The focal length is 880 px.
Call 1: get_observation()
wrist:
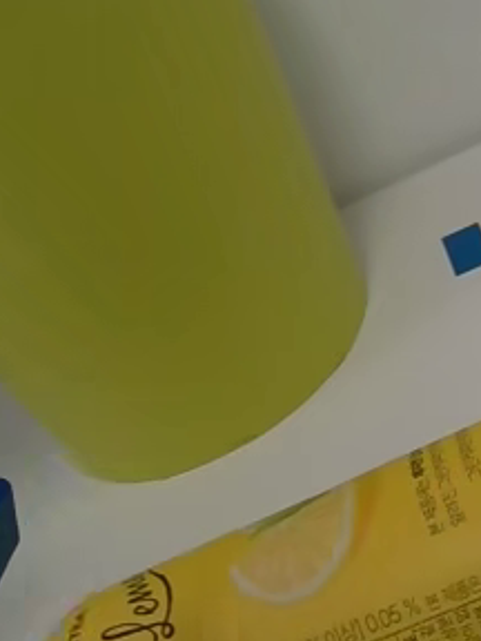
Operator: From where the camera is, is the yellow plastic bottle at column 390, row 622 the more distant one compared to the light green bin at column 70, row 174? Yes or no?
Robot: No
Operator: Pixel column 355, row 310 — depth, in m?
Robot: 0.380 m
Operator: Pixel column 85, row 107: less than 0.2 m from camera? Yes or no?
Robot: No
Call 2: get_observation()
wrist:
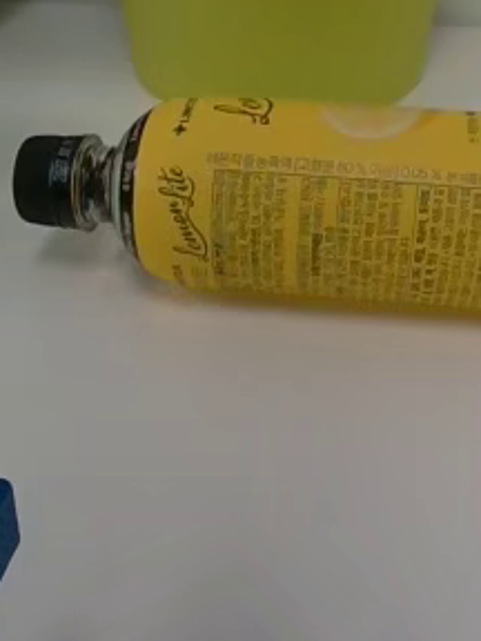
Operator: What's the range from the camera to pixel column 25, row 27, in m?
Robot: 0.531 m
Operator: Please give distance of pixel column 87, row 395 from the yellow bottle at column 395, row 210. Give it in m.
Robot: 0.104 m
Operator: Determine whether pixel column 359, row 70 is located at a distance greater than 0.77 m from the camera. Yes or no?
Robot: No
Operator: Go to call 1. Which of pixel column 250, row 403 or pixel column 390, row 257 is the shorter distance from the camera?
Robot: Pixel column 250, row 403
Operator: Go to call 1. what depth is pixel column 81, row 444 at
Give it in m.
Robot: 0.373 m
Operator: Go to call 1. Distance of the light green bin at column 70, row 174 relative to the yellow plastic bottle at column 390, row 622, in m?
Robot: 0.177 m
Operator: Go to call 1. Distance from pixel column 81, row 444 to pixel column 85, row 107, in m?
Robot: 0.150 m
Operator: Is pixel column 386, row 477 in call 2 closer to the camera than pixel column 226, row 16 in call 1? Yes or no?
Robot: Yes
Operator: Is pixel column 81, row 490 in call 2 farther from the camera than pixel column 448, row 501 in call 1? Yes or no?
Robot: Yes
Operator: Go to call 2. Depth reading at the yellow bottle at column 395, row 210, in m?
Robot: 0.252 m
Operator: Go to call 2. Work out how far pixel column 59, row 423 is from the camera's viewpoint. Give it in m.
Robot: 0.254 m
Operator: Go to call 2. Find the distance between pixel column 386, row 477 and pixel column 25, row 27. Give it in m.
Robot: 0.406 m
